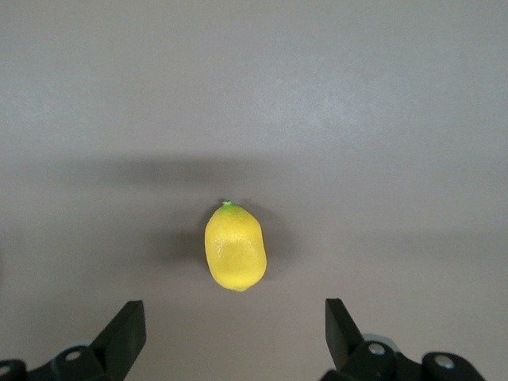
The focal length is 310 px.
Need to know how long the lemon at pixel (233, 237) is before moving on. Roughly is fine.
4 inches.

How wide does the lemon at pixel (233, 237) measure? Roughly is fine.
2 inches.

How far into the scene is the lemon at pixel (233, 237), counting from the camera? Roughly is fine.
12 inches.

